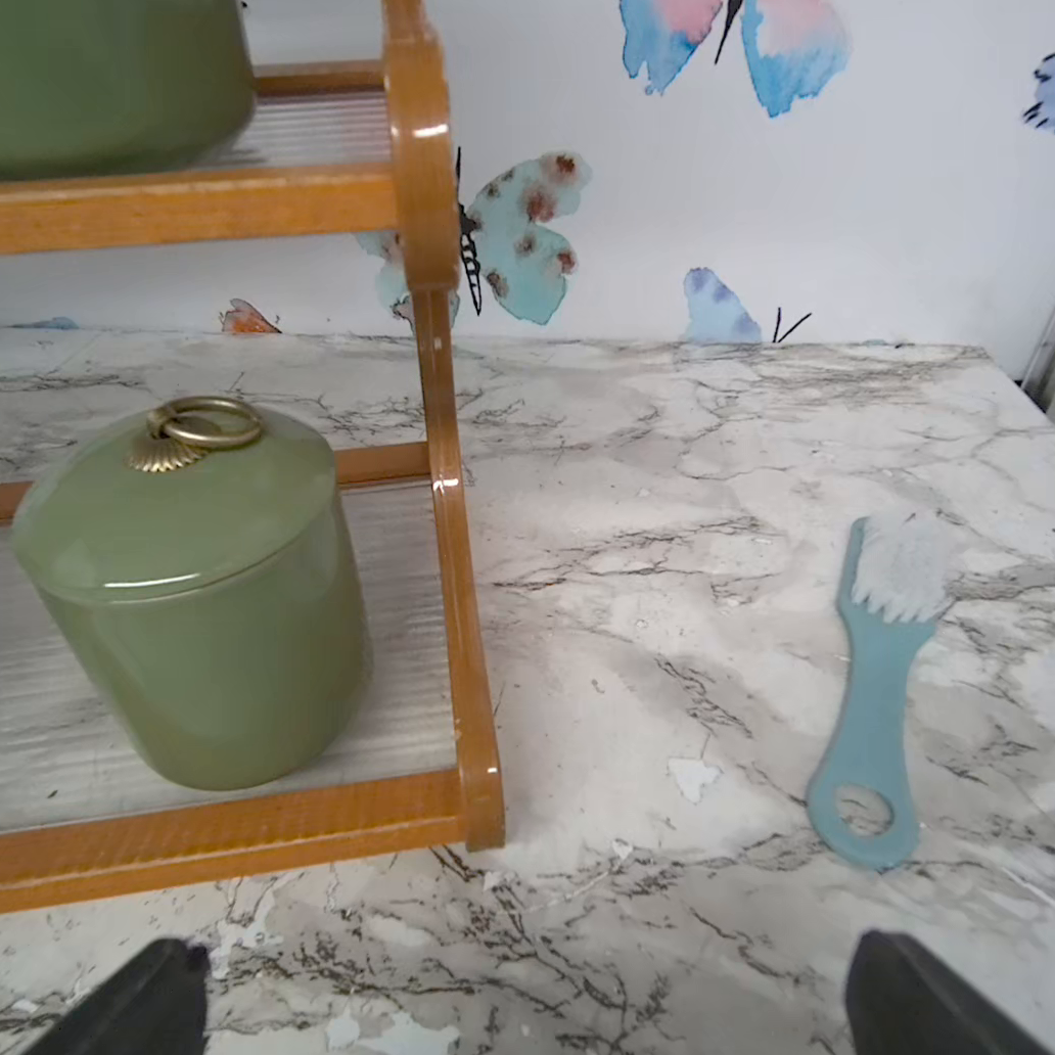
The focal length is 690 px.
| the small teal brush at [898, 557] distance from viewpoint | 29.5 centimetres |
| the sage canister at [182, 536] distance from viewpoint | 14.9 centimetres |
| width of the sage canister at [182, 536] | 7.0 centimetres |
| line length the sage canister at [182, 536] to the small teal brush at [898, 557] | 27.9 centimetres |
